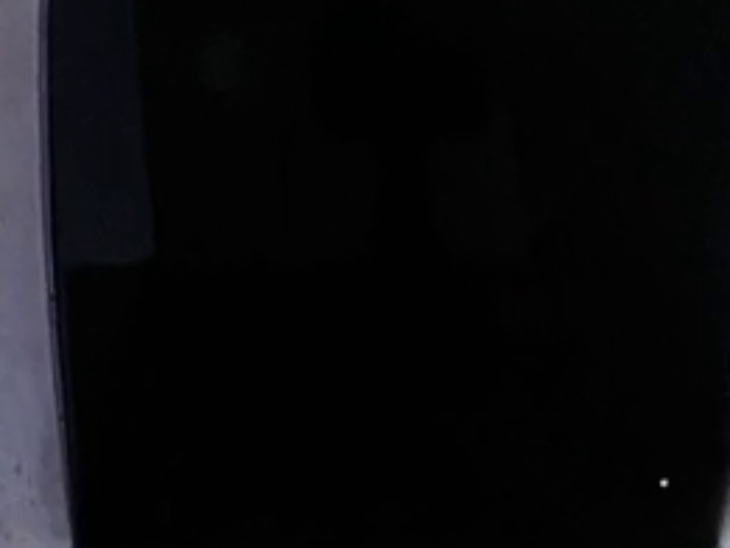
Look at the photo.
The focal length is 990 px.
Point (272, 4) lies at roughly 9 centimeters from the camera.
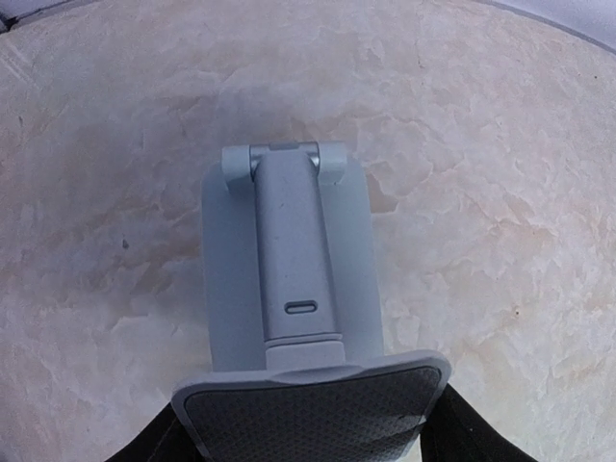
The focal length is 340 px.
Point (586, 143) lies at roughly 22 centimeters from the camera.
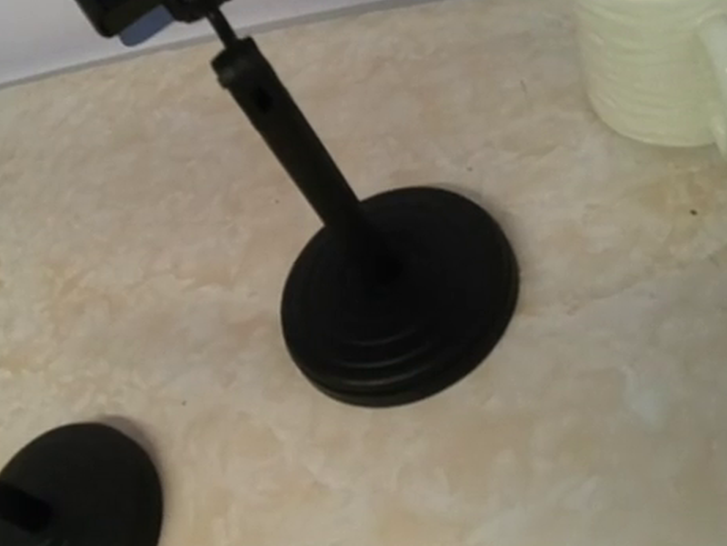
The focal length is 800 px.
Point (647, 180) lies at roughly 35 centimeters from the camera.
